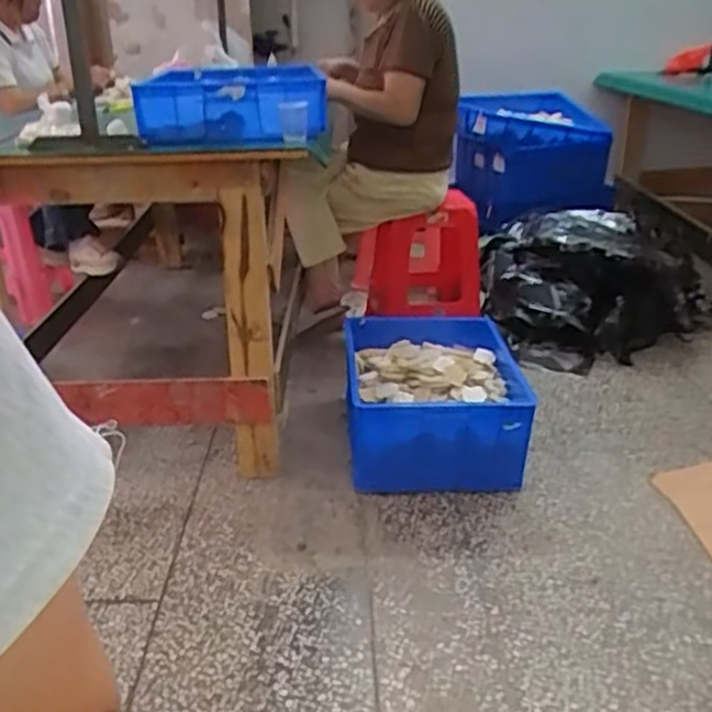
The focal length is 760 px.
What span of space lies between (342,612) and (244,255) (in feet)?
2.279

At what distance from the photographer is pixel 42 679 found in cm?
26.9

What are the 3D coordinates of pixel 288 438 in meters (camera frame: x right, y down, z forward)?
(-0.167, 0.205, 1.867)

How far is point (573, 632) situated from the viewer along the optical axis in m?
1.323

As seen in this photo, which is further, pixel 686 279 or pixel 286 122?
pixel 686 279

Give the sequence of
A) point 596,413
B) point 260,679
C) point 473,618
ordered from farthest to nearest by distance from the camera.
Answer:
point 596,413
point 473,618
point 260,679

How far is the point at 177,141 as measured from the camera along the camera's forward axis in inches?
57.23

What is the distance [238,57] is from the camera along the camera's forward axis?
8.388 ft

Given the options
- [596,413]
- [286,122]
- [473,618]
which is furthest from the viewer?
[596,413]

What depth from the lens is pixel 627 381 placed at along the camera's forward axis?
2.174 metres

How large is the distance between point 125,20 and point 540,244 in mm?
1608

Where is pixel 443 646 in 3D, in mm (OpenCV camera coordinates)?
(147, 488, 1269)

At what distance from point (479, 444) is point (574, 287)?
3.357 ft

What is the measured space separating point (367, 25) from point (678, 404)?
4.598 ft

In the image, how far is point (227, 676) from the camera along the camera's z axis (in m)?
1.211

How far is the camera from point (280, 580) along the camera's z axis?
4.617 feet

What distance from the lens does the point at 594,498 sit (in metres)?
1.670

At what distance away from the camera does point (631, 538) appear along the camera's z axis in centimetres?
153.9

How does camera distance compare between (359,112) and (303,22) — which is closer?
(359,112)

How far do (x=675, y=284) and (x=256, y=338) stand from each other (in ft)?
5.052

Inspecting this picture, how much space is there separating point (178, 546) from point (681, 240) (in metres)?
2.088

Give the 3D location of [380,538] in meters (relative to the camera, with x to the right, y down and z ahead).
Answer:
(0.050, 0.367, 1.515)

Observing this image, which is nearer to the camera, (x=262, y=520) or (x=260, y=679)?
(x=260, y=679)
